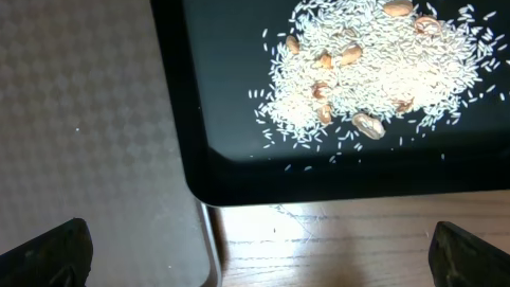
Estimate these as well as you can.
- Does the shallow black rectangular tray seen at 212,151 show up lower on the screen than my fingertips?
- No.
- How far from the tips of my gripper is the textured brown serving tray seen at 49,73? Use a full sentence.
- The textured brown serving tray seen at 49,73 lies roughly 11.5 inches from the fingertips.
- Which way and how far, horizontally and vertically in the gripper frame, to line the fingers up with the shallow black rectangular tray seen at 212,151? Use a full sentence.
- The sideways and vertical offset from the gripper's axis to the shallow black rectangular tray seen at 212,151 is 1.6 inches left and 3.1 inches down.
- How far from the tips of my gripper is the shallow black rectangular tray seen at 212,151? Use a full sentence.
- The shallow black rectangular tray seen at 212,151 lies roughly 8.4 inches from the fingertips.
